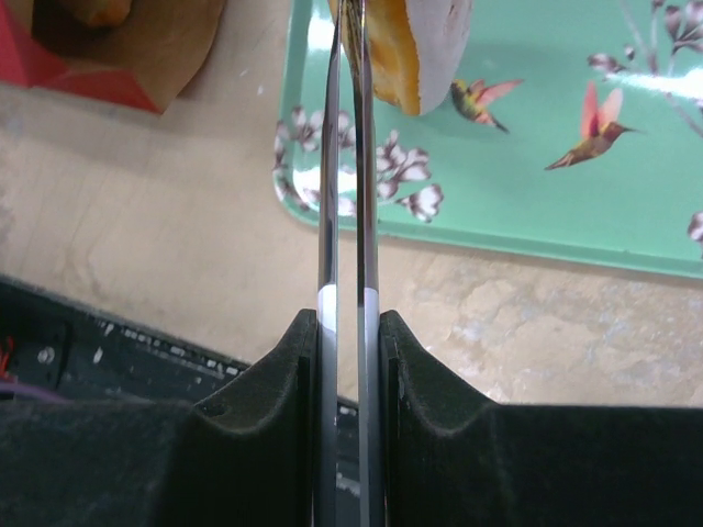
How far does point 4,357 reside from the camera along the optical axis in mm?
465

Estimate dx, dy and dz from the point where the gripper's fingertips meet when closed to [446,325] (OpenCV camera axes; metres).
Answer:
(0.075, 0.031, 0.227)

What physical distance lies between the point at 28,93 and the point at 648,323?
58.0cm

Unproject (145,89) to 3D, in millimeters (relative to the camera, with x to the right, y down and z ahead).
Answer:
(-154, -130, 356)

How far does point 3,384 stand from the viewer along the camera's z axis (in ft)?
1.553

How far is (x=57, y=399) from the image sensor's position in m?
0.460

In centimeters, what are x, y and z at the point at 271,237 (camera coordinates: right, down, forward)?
(-6.8, -2.2, 40.7)

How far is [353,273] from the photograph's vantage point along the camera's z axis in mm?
388

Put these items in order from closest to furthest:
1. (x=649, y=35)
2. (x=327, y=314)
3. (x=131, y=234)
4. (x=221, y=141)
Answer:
(x=327, y=314) < (x=649, y=35) < (x=221, y=141) < (x=131, y=234)

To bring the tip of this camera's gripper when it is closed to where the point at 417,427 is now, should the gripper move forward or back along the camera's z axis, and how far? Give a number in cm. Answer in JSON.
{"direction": "back", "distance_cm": 7.9}

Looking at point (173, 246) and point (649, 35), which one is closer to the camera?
point (649, 35)

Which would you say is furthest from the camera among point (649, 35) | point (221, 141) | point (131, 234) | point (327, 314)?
point (131, 234)

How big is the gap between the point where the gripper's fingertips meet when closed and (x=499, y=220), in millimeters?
242

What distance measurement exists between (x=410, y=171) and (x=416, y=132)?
3.1cm

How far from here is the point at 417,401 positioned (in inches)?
3.08

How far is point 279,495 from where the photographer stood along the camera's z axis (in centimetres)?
7.4

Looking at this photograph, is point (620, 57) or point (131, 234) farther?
point (131, 234)

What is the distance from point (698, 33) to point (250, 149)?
1.113 feet

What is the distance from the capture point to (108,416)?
0.034m

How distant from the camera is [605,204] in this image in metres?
0.340

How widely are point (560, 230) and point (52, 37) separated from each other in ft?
1.477

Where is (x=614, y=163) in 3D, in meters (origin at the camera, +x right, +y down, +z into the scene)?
(0.188, -0.072, 0.336)

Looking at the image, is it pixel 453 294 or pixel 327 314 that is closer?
pixel 327 314

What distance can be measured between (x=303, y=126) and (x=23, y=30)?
7.56 inches

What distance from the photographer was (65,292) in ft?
1.510

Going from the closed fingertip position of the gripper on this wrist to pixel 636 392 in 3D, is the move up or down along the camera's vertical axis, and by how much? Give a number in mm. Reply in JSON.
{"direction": "down", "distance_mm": 78}

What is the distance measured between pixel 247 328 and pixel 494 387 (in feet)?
0.698
